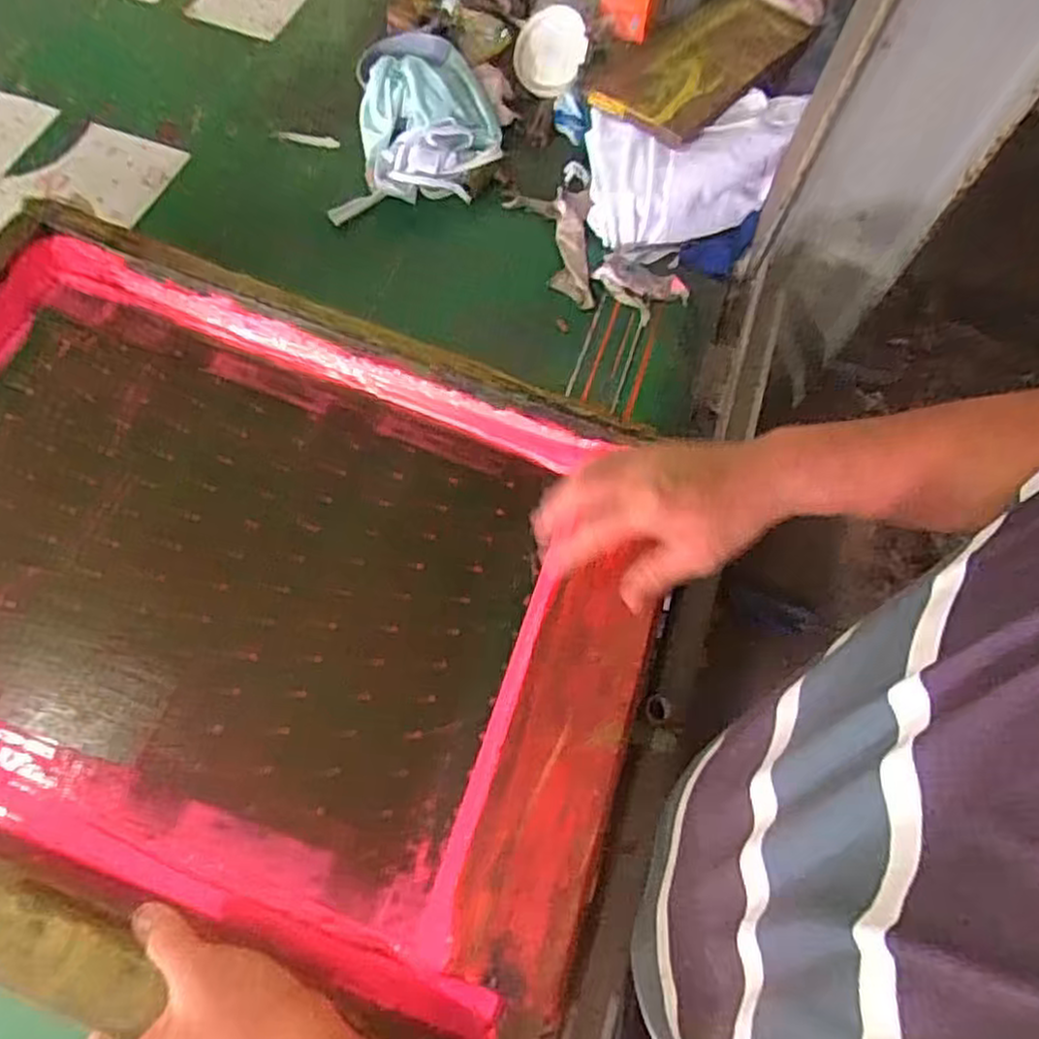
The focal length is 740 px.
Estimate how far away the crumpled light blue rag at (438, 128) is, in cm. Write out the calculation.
Endpoints: (412, 32), (411, 203)
True size ≈ 18.9 cm
Size in the image = sqrt((412 - 411)^2 + (203 - 32)^2) = 171 px
Distance from the camera = focal length * true size / size in the image = 740 * 18.9 / 171 = 81.8 cm
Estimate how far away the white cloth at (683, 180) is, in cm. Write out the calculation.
Endpoints: (585, 134), (805, 110)
True size ≈ 23.4 cm
Size in the image = sqrt((805 - 585)^2 + (134 - 110)^2) = 221 px
Distance from the camera = focal length * true size / size in the image = 740 * 23.4 / 221 = 78.4 cm
